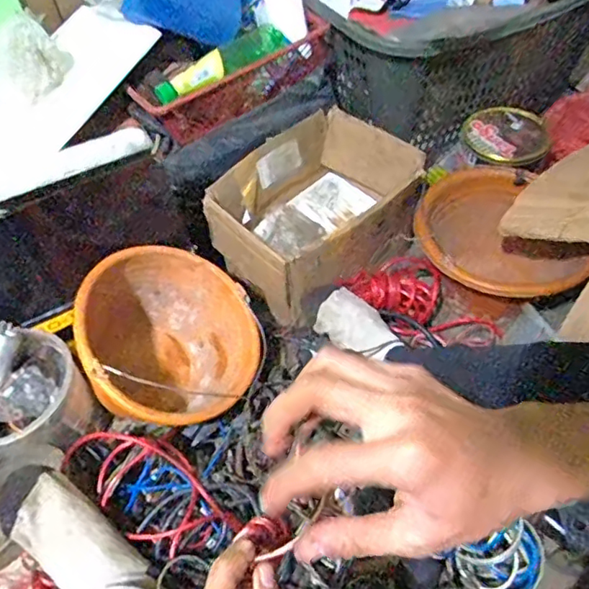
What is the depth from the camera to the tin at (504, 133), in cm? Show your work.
Edges: (460, 130), (549, 141)
True size across the line of sight ≈ 15.7 cm
Apparent size = √((549 − 460)² + (141 − 130)²) = 90 px
Focal length ≈ 550 px
Depth = focal length × true size ÷ apparent size = 550 × 15.7 ÷ 90 = 95.9 cm
